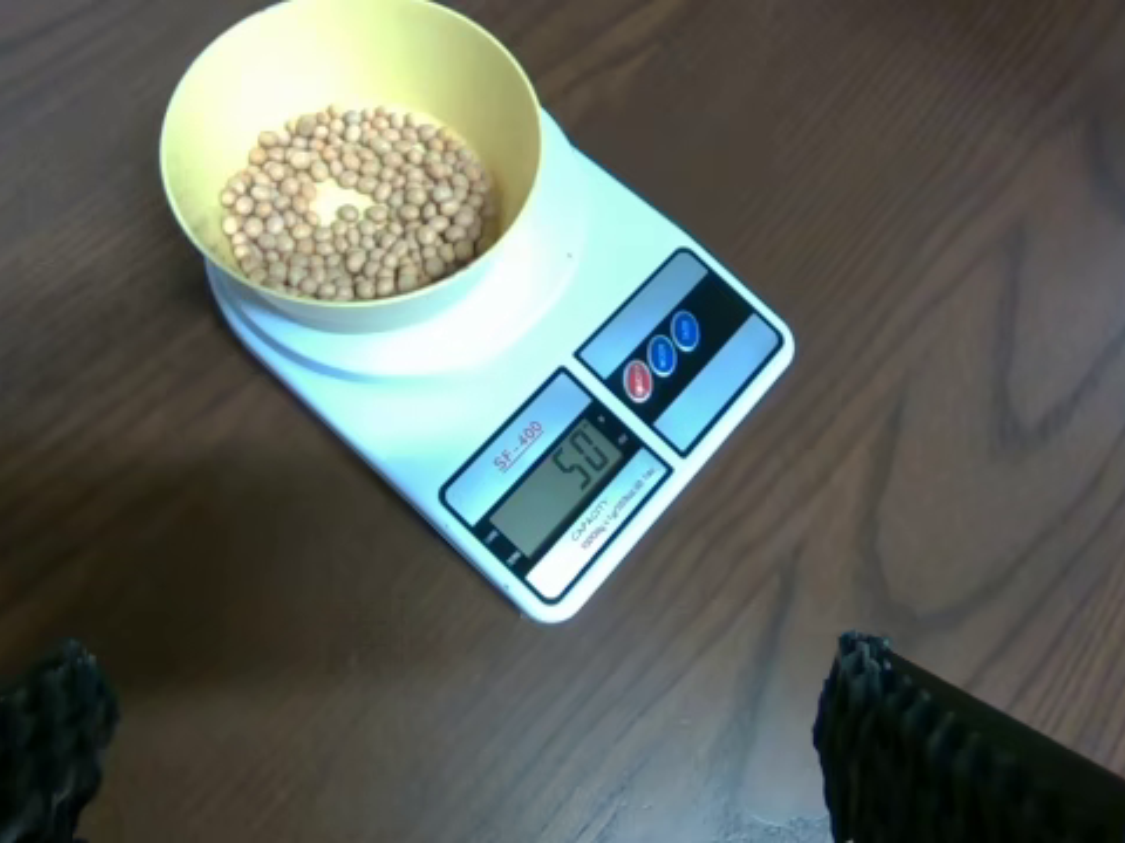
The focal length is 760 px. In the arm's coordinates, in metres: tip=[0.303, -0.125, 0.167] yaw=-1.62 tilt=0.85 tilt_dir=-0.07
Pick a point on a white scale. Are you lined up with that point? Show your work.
White scale: pixel (542, 408)
Going straight down, the gripper lands at: (453, 718)
Error right in the image: about 0.030 m
Error up in the image: about 0.105 m
Image right, in the arm's axes = (cos(yaw), sin(yaw)) = (cos(-1.62), sin(-1.62)) = (-0.049, -0.999)
Image up, in the arm's axes = (-sin(yaw), cos(yaw)) = (0.999, -0.049)
Move = error right * image right + error up * image up = 0.030 * (-0.049, -0.999) + 0.105 * (0.999, -0.049) = (0.103, -0.035) m
Goal = tip + move = (0.303, -0.125) + (0.103, -0.035) = (0.406, -0.160) m
Distance to move = sqrt(0.103^2 + (-0.035)^2) = 0.109 m
Lined up (within 0.02 m)? 0.109 >= 0.02, so no
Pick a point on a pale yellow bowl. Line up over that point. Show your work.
Pale yellow bowl: pixel (359, 55)
Going straight down, the gripper lands at: (453, 718)
Error right in the image: about -0.039 m
Error up in the image: about 0.225 m
Image right, in the arm's axes = (cos(yaw), sin(yaw)) = (cos(-1.62), sin(-1.62)) = (-0.049, -0.999)
Image up, in the arm's axes = (-sin(yaw), cos(yaw)) = (0.999, -0.049)
Move = error right * image right + error up * image up = -0.039 * (-0.049, -0.999) + 0.225 * (0.999, -0.049) = (0.227, 0.028) m
Goal = tip + move = (0.303, -0.125) + (0.227, 0.028) = (0.530, -0.097) m
Distance to move = sqrt(0.227^2 + 0.028^2) = 0.229 m
Lined up before moving (within 0.02 m)? 0.229 >= 0.02, so no
